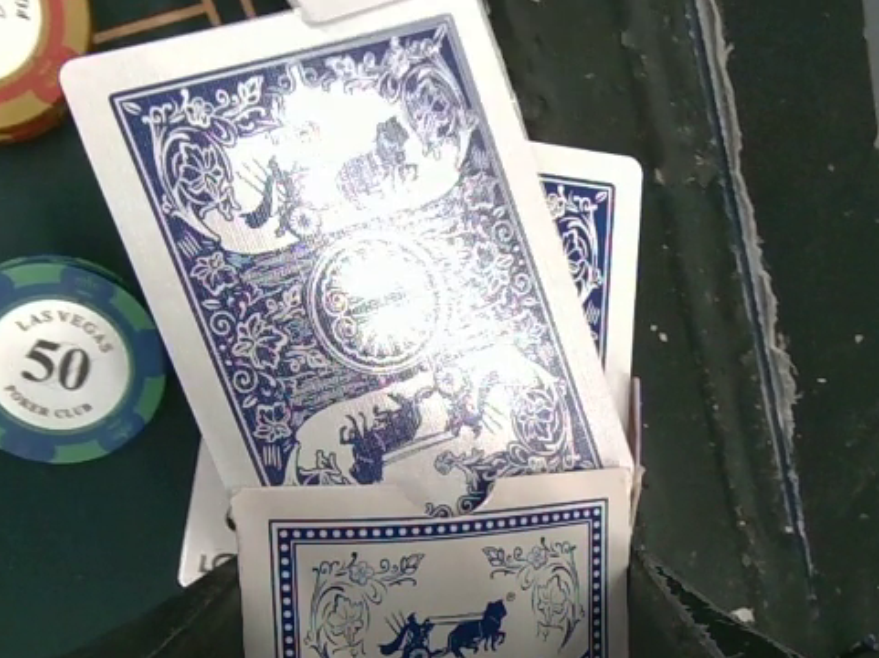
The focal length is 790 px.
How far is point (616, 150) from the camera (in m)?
0.19
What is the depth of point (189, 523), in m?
0.18
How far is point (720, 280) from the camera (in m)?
0.21
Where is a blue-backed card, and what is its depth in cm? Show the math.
Position in the image: (311, 158)
Edges: (159, 326), (544, 198)
Size in pixels = √((544 - 159)² + (326 - 198)²) = 406 px
Real size ≈ 6.2 cm
Distance = focal length · real size / size in pixels = 790 · 6.2 / 406 = 12.1 cm
